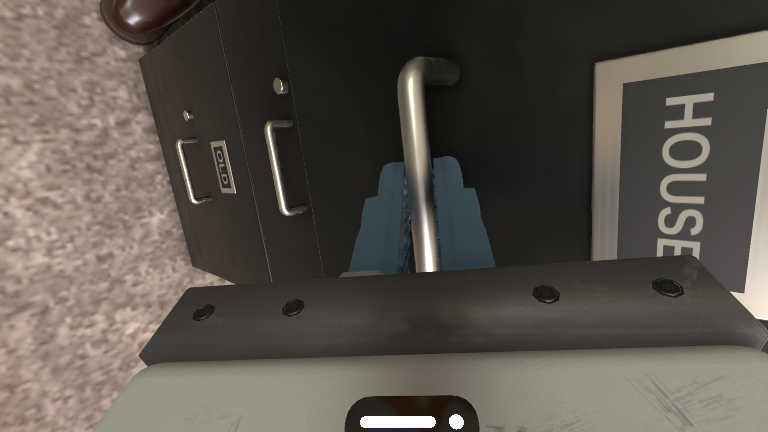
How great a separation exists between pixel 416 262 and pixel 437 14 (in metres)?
0.110

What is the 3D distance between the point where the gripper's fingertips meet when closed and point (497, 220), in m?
0.040

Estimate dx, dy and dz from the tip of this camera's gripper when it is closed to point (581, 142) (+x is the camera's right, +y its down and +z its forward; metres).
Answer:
(0.057, -0.011, -0.028)

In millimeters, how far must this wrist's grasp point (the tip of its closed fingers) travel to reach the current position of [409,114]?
33

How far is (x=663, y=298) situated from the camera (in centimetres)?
6.3

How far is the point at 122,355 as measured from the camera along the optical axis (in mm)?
743

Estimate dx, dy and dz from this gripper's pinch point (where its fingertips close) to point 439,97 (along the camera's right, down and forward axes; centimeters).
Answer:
(0.9, -3.9, 0.7)

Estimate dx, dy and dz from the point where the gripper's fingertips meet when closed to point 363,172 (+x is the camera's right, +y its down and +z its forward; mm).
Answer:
(-29, -10, 54)

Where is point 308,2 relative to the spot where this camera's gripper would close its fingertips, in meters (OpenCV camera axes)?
(-0.061, -0.109, 0.048)

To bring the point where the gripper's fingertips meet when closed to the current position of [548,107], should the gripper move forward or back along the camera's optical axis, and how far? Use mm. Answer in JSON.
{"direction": "back", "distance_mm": 24}

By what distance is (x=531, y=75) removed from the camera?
14.0 centimetres

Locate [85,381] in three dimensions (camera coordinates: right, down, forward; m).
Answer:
(-0.584, 0.324, 0.701)

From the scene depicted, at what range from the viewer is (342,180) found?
0.231 metres

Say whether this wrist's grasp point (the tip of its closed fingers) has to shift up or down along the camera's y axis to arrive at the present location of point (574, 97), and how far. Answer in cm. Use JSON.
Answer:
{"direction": "up", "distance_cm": 2.7}

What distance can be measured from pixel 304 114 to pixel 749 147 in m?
0.214

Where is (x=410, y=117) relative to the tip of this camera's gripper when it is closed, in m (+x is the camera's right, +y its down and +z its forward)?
(-0.006, -0.022, -0.022)

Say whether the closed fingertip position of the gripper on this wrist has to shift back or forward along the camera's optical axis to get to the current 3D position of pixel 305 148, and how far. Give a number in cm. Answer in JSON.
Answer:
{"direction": "forward", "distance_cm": 8.6}

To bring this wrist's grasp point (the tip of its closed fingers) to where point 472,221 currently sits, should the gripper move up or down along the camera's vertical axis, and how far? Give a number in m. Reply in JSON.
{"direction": "down", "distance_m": 0.018}

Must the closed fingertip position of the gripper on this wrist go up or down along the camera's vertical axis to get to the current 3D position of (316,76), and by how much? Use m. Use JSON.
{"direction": "up", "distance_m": 0.070}
